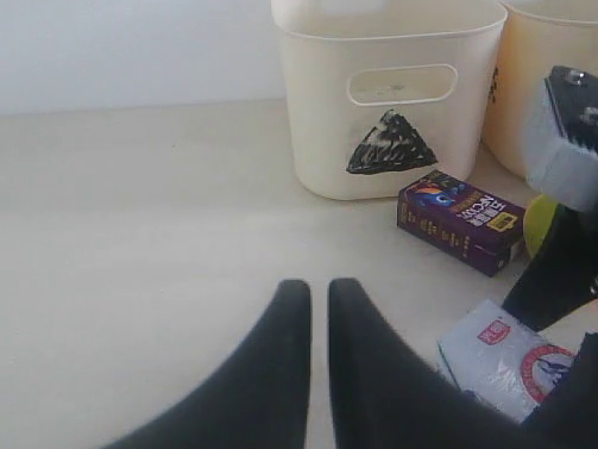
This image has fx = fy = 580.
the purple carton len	92 millimeters
